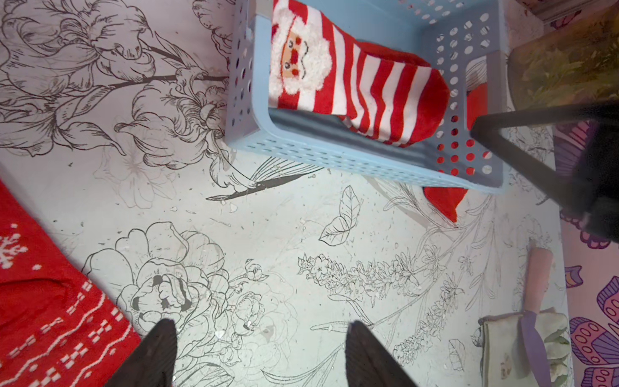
So how far away from us is point x=570, y=145 in this picture, in m? Answer in JSON. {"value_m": 0.667}
So how far away from us is point x=62, y=301 in this picture, in m? Answer in JSON. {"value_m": 0.152}
So how far away from us is point x=171, y=295 in this picture, in m? Answer in JSON. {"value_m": 0.197}
